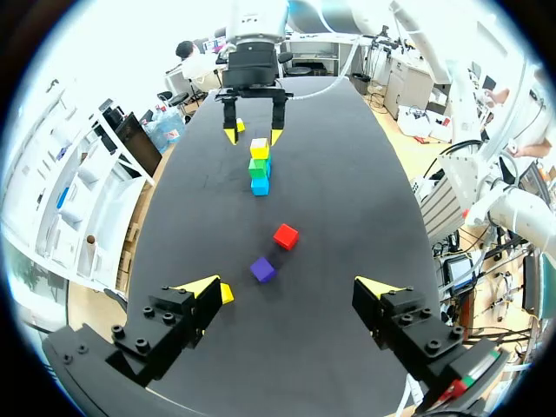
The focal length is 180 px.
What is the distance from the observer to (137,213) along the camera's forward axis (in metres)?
1.353

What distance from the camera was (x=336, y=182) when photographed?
0.382 m

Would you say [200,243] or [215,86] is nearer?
[200,243]

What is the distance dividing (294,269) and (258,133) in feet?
1.276

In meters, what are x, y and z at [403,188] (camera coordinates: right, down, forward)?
(0.271, -0.055, 0.359)

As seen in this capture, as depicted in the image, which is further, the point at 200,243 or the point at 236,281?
the point at 200,243

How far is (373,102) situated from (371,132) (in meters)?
2.141

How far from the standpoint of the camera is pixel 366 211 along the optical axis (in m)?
0.342

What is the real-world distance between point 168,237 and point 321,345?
380 mm

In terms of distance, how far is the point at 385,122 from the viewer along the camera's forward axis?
167.8cm

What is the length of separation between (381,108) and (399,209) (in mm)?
2250

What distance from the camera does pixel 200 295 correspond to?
0.079 meters

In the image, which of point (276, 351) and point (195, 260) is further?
point (195, 260)

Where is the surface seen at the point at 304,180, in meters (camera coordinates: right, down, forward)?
(0.039, -0.070, 0.392)

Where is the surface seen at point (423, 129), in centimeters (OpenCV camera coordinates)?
(151.0, -91.4, 144.2)

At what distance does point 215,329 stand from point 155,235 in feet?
0.855

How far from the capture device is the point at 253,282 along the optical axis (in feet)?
0.972

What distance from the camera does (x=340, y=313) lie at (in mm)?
257

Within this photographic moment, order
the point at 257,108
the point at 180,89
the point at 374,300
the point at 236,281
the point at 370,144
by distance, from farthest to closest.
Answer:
the point at 180,89, the point at 257,108, the point at 370,144, the point at 236,281, the point at 374,300

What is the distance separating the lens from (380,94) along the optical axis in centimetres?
205.6

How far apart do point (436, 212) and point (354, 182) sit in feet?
1.588

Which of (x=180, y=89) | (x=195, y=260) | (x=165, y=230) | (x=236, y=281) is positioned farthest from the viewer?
(x=180, y=89)

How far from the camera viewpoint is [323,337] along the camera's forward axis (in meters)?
0.240
